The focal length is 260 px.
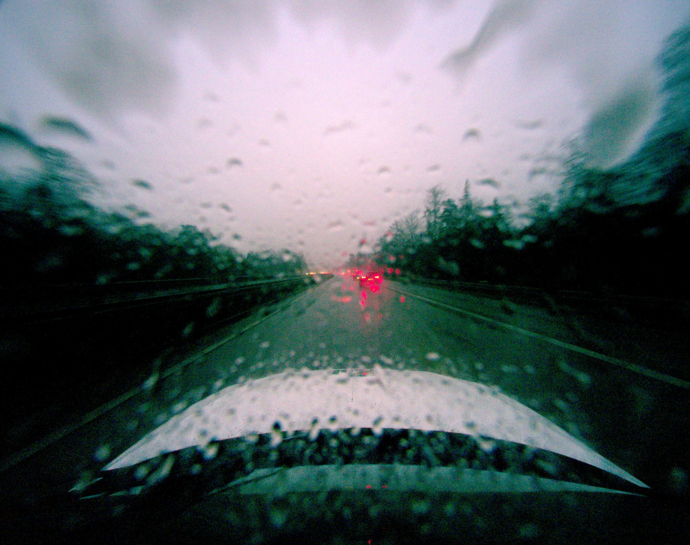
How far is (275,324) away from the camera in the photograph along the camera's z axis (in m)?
7.42

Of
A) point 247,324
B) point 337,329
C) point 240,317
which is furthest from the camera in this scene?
point 240,317

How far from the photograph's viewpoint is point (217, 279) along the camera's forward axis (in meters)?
9.59

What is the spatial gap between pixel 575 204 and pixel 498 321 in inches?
716

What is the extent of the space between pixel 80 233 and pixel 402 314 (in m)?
38.0

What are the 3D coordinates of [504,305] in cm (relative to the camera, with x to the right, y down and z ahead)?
(789, 173, 1316)

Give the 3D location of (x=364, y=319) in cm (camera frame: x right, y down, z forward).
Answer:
(46, 155, 840)

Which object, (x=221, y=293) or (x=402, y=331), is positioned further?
(x=221, y=293)

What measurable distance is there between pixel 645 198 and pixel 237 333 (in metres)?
23.3

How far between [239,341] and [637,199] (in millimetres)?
23064

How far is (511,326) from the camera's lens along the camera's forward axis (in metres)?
7.10

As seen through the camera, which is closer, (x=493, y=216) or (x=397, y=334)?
(x=397, y=334)

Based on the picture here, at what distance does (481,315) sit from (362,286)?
1503 cm

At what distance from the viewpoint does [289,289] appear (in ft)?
63.5

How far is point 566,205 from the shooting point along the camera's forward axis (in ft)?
66.0

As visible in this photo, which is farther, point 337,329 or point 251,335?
point 337,329

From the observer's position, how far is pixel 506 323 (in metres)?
7.45

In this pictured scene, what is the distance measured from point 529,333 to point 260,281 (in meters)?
13.0

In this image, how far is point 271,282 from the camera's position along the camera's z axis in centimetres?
1783

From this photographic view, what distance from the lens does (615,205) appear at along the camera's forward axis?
62.5 ft

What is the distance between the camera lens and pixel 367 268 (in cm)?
2360

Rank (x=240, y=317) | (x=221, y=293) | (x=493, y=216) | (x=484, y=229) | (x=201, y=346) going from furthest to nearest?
(x=493, y=216)
(x=484, y=229)
(x=221, y=293)
(x=240, y=317)
(x=201, y=346)

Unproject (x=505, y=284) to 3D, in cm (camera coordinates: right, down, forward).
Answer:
(813, 70, 1345)
